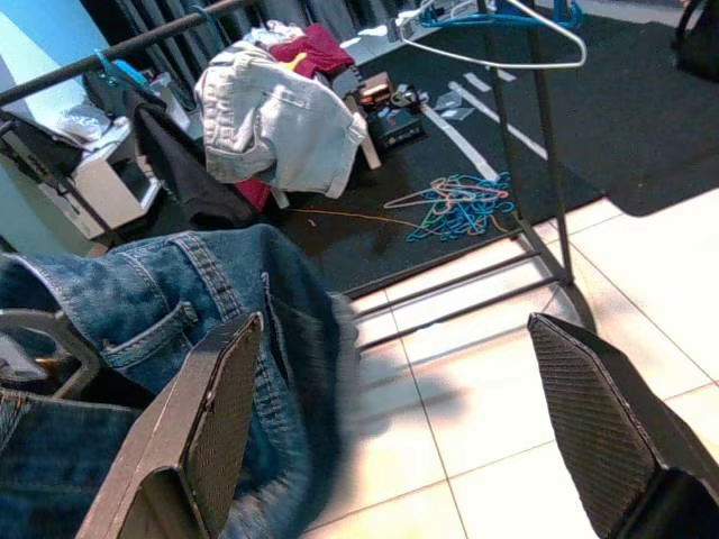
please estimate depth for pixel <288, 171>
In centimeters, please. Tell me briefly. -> In this image, the depth of pixel <288, 171> is roughly 70.1 centimetres.
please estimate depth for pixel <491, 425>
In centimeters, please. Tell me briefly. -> In this image, the depth of pixel <491, 425> is roughly 92.8 centimetres.
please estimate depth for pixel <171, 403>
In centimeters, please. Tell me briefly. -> In this image, the depth of pixel <171, 403> is roughly 7.6 centimetres.
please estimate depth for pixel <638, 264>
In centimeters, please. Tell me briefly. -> In this image, the depth of pixel <638, 264> is roughly 104.5 centimetres.
